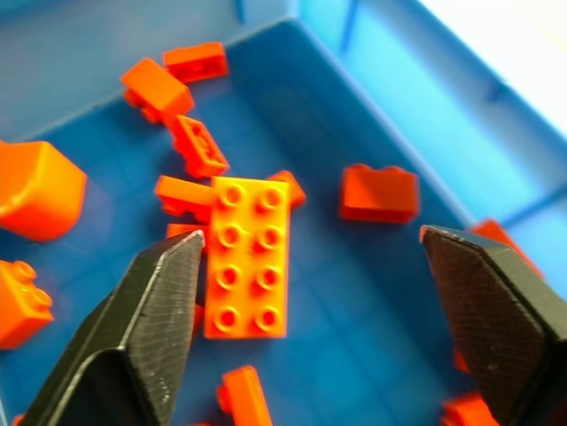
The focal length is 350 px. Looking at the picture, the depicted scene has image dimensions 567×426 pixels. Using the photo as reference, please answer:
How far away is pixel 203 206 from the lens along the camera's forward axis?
148 mm

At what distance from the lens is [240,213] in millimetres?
143

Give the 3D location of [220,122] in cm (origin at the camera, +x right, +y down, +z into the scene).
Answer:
(-3.0, -4.6, 17.9)

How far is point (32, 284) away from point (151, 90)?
10.3cm

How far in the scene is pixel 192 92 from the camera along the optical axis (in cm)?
18.6

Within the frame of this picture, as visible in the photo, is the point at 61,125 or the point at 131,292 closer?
the point at 131,292

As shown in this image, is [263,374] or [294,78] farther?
[294,78]

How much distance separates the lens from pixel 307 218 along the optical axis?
0.519 feet

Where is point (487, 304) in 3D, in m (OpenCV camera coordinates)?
(0.043, 0.019, 0.071)

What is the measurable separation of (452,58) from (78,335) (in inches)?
5.43

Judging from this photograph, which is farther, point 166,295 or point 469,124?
point 469,124

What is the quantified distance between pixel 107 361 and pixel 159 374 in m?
0.013

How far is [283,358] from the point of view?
5.37 inches

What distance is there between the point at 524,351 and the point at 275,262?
88 mm

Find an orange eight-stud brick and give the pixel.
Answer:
(247,257)

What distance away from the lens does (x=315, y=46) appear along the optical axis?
0.192 meters

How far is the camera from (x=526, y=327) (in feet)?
0.200

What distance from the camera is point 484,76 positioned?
0.116m
